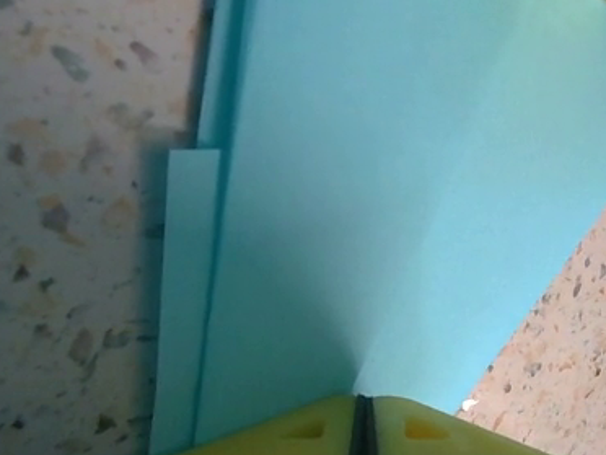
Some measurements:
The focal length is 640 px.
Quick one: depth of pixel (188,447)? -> 79 mm
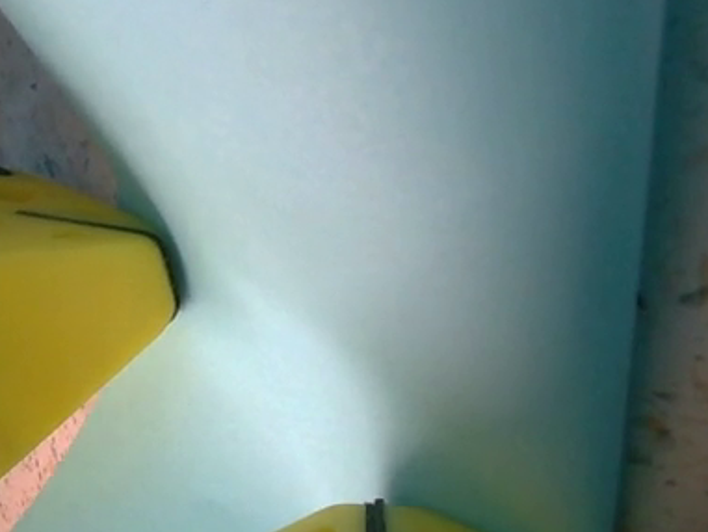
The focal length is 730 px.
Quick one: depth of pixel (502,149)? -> 69 mm
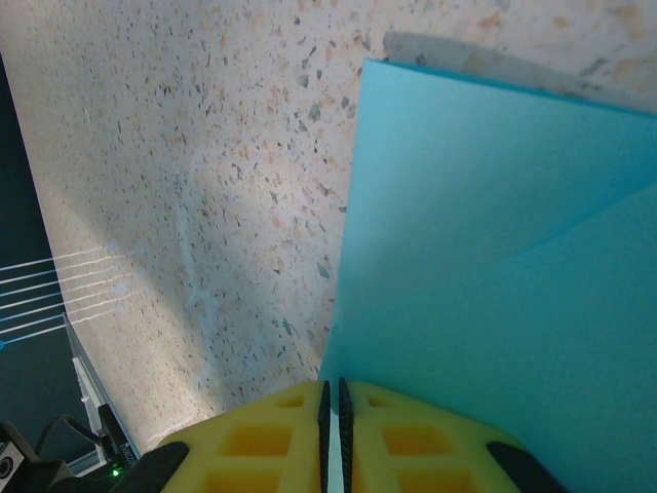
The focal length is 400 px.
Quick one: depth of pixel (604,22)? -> 45 mm
